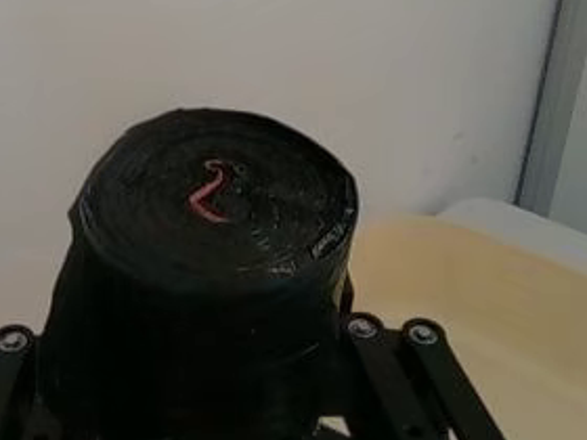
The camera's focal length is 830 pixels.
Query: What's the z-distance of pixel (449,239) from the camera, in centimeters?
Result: About 60.6 cm.
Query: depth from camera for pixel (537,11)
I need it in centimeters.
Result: Roughly 85.0 cm from the viewpoint.
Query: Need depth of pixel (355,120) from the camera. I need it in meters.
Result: Roughly 0.626 m from the viewpoint.
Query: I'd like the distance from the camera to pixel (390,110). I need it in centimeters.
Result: It's about 66.6 cm away.
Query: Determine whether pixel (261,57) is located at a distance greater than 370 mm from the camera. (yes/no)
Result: Yes.
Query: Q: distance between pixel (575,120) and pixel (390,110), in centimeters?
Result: Approximately 36.1 cm.
